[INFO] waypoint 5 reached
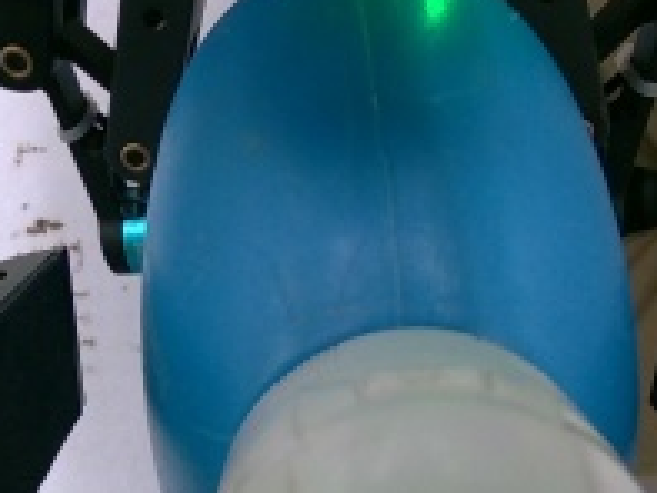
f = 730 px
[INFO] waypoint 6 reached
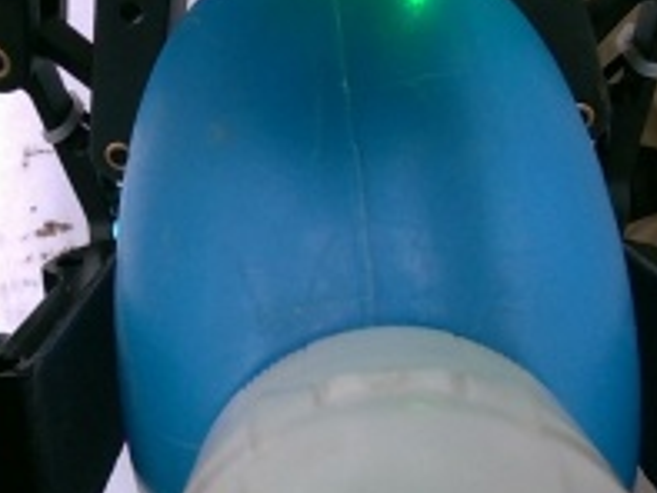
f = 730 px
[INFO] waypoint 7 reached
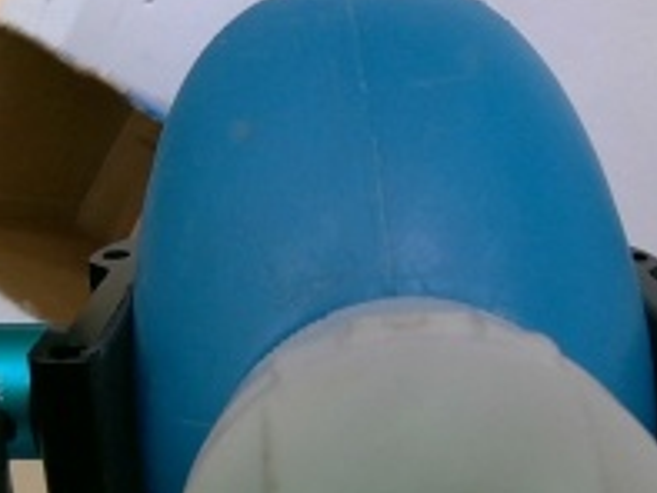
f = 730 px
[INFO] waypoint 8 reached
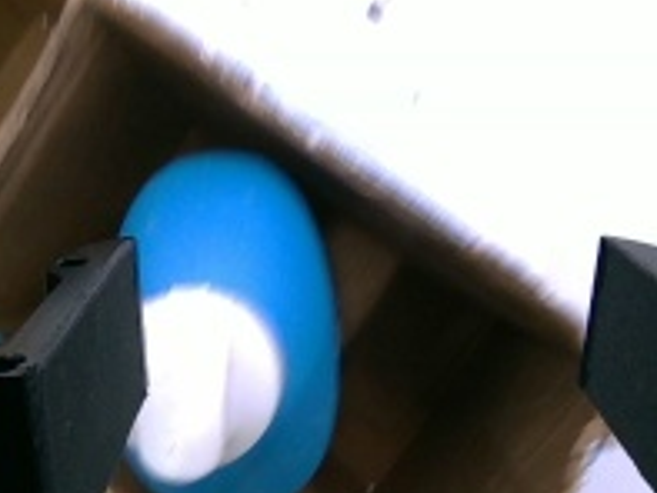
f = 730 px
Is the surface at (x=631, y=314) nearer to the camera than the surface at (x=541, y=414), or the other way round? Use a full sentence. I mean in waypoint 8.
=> Between the surface at (x=631, y=314) and the surface at (x=541, y=414), the nearer to the camera turns out to be the surface at (x=631, y=314).
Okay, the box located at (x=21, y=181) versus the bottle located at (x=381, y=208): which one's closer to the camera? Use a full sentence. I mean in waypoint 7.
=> Out of the box located at (x=21, y=181) and the bottle located at (x=381, y=208), closest to the camera is the bottle.
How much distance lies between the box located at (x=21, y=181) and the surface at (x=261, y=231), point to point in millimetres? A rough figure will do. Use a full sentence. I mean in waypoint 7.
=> Measured in 3D, the distance from the box located at (x=21, y=181) to the surface at (x=261, y=231) is 342 millimetres.
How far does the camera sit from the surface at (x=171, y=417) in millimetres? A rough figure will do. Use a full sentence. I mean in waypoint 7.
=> As far as I can tell, the surface at (x=171, y=417) is 84 millimetres from the camera.
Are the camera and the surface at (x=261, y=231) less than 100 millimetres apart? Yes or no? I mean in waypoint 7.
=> Yes
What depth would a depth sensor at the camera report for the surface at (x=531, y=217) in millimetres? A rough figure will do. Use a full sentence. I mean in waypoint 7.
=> From where the picture was taken, the surface at (x=531, y=217) is about 86 millimetres away.
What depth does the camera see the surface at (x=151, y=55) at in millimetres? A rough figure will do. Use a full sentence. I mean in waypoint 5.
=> Looking through the camera, the surface at (x=151, y=55) is about 132 millimetres away.
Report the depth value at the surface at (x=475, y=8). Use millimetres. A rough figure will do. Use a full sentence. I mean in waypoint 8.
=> The surface at (x=475, y=8) has a depth from the camera of 337 millimetres.
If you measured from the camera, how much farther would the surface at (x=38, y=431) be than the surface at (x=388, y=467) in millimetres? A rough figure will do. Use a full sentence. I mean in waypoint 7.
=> Behind the surface at (x=388, y=467), at a greater camera distance, sits the surface at (x=38, y=431), by 24 millimetres.
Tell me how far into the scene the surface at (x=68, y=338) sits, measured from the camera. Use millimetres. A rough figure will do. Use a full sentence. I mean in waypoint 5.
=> The camera is separated from the surface at (x=68, y=338) by 104 millimetres.
